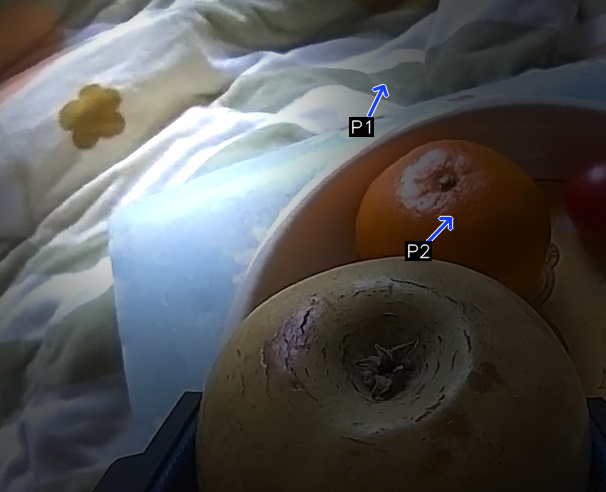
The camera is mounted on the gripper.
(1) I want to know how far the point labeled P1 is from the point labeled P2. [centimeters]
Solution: Around 38.8 cm.
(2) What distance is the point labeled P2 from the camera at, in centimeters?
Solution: 15.3 cm from the camera.
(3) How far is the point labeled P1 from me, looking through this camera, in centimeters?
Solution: About 51.4 cm.
